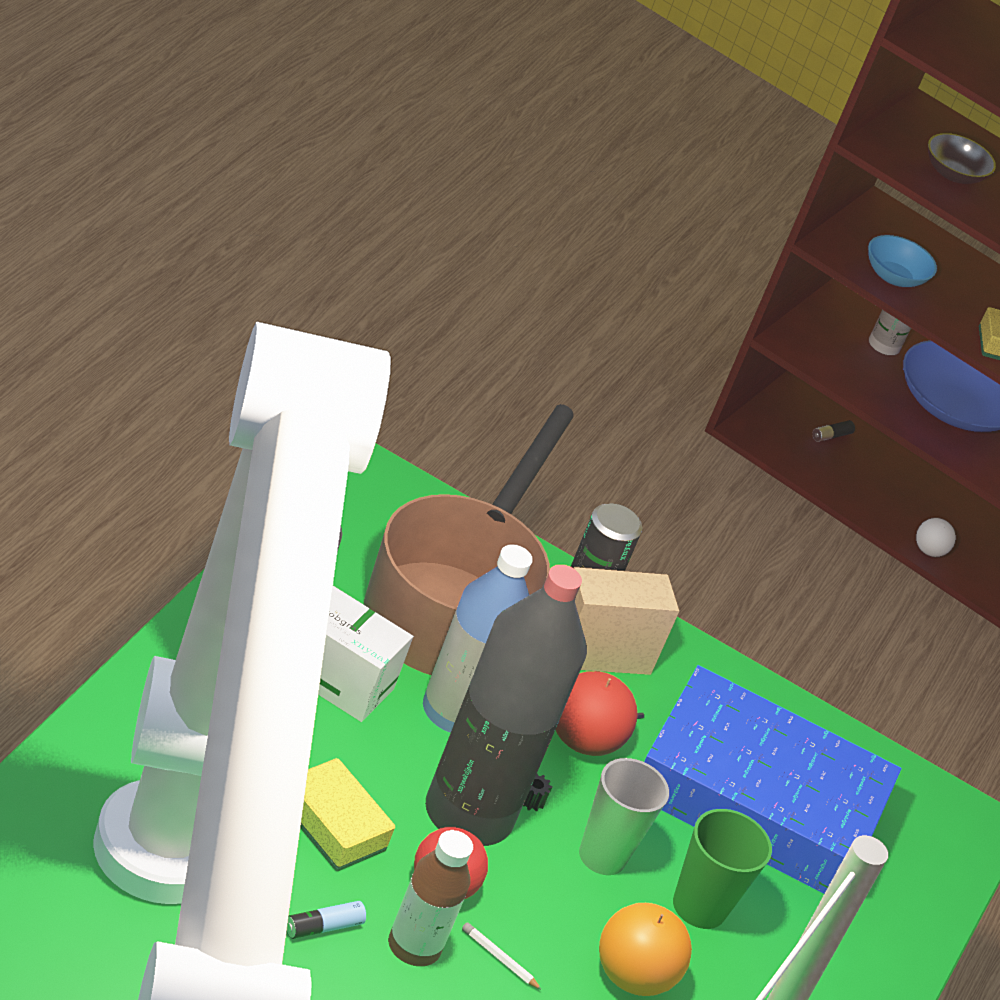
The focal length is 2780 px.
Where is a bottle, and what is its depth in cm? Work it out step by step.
Pixel: (510, 711)
Edges: (469, 684), (558, 719)
Apparent size = sqrt((558 - 469)^2 + (719 - 684)^2) = 96 px
Physical size ≈ 8.6 cm
Depth = focal length * physical size / apparent size = 2780 * 8.6 / 96 = 249.0 cm
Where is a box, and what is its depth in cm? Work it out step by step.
Pixel: (770, 775)
Edges: (662, 729), (871, 835)
Apparent size = sqrt((871 - 662)^2 + (835 - 729)^2) = 234 px
Physical size ≈ 22.4 cm
Depth = focal length * physical size / apparent size = 2780 * 22.4 / 234 = 266.1 cm
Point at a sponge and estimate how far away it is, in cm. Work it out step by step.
Pixel: (342, 817)
Edges: (310, 840), (367, 793)
Apparent size = sqrt((367 - 310)^2 + (840 - 793)^2) = 74 px
Physical size ≈ 6.8 cm
Depth = focal length * physical size / apparent size = 2780 * 6.8 / 74 = 255.5 cm
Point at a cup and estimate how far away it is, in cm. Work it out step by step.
Pixel: (719, 866)
Edges: (678, 913), (749, 818)
Apparent size = sqrt((749 - 678)^2 + (913 - 818)^2) = 119 px
Physical size ≈ 11.1 cm
Depth = focal length * physical size / apparent size = 2780 * 11.1 / 119 = 259.3 cm
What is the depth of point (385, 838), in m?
2.538
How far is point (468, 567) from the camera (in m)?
2.865
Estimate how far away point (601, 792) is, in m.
2.557
